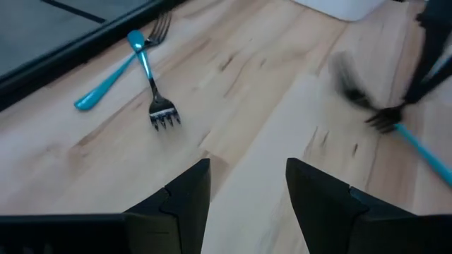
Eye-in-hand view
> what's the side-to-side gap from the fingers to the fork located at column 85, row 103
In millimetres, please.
Left: 155 millimetres.
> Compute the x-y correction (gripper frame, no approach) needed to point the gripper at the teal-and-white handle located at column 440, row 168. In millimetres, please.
Right: 169 millimetres, down: 41 millimetres.
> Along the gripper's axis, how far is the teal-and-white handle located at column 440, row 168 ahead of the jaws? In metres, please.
Around 0.073 metres.
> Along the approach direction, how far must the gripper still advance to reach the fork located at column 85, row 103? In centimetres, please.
Around 12.8 centimetres.
